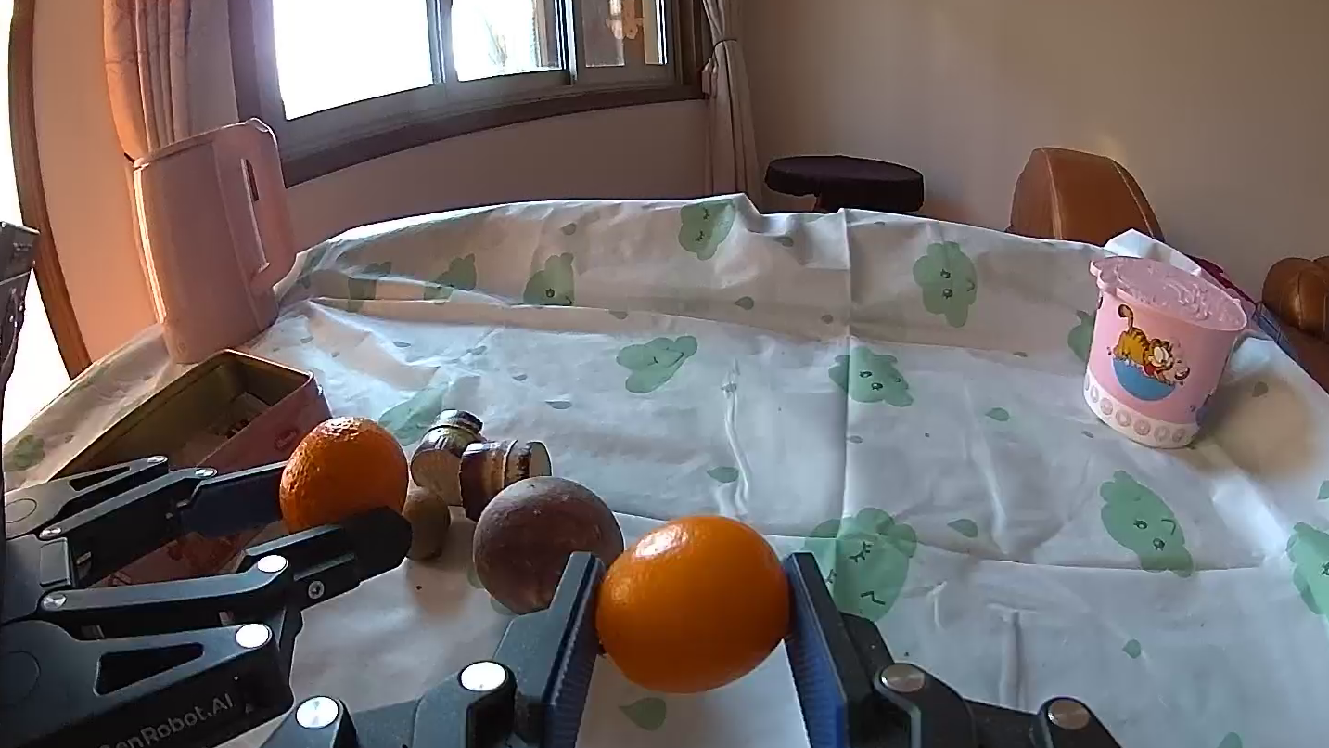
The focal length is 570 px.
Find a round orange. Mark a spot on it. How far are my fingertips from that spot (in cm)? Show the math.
Where the fingertips would meet: at (691, 578), depth ≈ 12.9 cm
Round orange: at (693, 604), depth ≈ 9.8 cm
Ahead = object depth - fingertip depth = 9.8 - 12.9 = -3.1 cm
Right of the fingertips ≈ 0.0 cm
Down from the fingertips ≈ -0.4 cm
Straight-line distance = sqrt(ahead^2 + right^2 + down^2) = sqrt((-3.1)^2 + 0.0^2 + (-0.4)^2) = 3.1 cm
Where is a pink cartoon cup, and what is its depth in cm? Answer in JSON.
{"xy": [1168, 328], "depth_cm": 20.9}
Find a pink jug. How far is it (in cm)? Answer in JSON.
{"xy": [240, 219], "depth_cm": 39.0}
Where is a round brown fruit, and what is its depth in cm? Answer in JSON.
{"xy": [533, 525], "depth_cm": 16.5}
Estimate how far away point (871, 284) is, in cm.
35.5
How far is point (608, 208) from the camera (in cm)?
42.6
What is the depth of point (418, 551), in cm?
20.2
